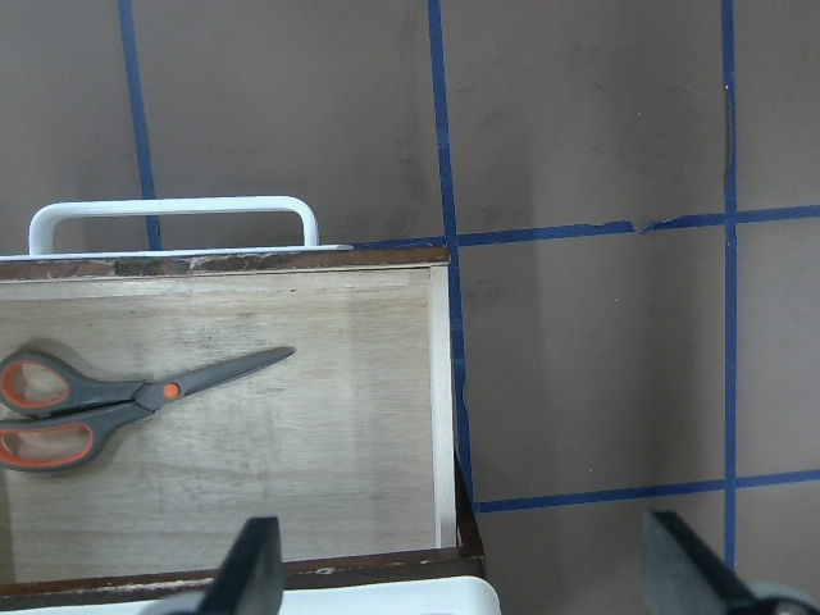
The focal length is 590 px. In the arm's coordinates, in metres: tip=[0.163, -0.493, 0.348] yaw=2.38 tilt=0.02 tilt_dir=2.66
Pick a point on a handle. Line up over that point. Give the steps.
Handle: pixel (49, 217)
Spot straight below the gripper: (424, 366)
Error right in the image: about -0.216 m
Error up in the image: about 0.099 m
Image right, in the arm's axes = (cos(yaw), sin(yaw)) = (cos(2.38), sin(2.38)) = (-0.724, 0.690)
Image up, in the arm's axes = (-sin(yaw), cos(yaw)) = (-0.690, -0.724)
Move = error right * image right + error up * image up = -0.216 * (-0.724, 0.690) + 0.099 * (-0.690, -0.724) = (0.088, -0.221) m
Target = tip + move = (0.163, -0.493) + (0.088, -0.221) = (0.251, -0.714) m
Length of the move = sqrt(0.088^2 + (-0.221)^2) = 0.238 m
Lined up already (within 0.02 m)? 0.238 >= 0.02, so no
